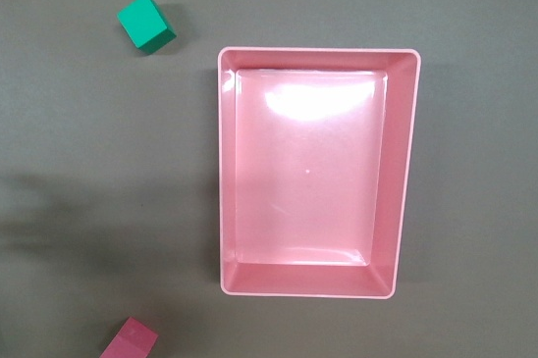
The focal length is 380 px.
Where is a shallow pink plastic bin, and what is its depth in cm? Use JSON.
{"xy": [316, 122], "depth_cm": 56.2}
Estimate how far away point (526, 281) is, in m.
0.62
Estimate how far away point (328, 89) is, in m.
0.55
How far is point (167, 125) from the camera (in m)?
0.57
